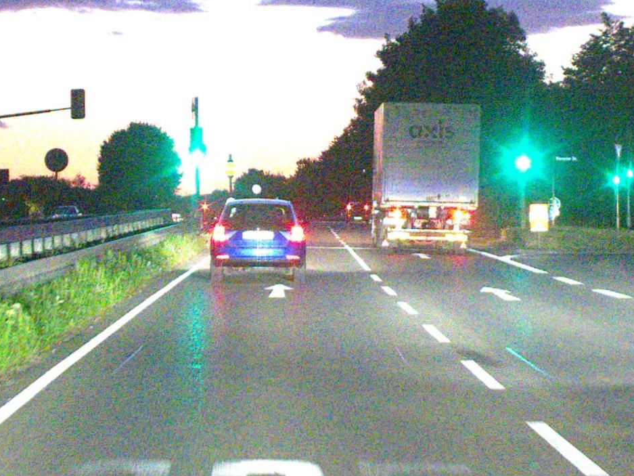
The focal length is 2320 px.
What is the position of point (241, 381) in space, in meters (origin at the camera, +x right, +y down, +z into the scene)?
(-0.63, 1.18, 19.23)

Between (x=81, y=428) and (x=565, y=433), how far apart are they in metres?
3.17

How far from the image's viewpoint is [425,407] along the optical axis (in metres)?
17.1

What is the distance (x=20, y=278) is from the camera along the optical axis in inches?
948

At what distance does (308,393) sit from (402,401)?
882 millimetres

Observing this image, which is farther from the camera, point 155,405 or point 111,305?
point 111,305

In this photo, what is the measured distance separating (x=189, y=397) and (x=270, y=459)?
4.25 m

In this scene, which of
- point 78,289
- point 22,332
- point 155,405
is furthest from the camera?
point 78,289

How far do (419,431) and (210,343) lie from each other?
9077 mm

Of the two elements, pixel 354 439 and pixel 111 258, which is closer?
pixel 354 439

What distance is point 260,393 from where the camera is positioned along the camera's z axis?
18.0 metres

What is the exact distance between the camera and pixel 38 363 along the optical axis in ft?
66.2

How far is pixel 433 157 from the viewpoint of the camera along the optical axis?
2366 inches

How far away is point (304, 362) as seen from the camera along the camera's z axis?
21356 millimetres

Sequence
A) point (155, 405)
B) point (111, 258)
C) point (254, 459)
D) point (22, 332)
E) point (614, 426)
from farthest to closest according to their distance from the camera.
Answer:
1. point (111, 258)
2. point (22, 332)
3. point (155, 405)
4. point (614, 426)
5. point (254, 459)

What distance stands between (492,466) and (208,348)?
33.1 ft

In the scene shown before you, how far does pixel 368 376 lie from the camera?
1969 centimetres

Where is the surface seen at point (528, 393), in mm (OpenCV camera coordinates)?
(1667, 1213, 18271)

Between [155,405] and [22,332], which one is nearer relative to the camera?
[155,405]

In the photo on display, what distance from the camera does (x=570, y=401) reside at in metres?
17.6

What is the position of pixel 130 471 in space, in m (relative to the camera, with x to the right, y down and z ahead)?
(-1.04, 1.30, 13.00)

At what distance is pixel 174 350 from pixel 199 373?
298 cm

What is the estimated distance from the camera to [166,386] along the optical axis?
18.6m
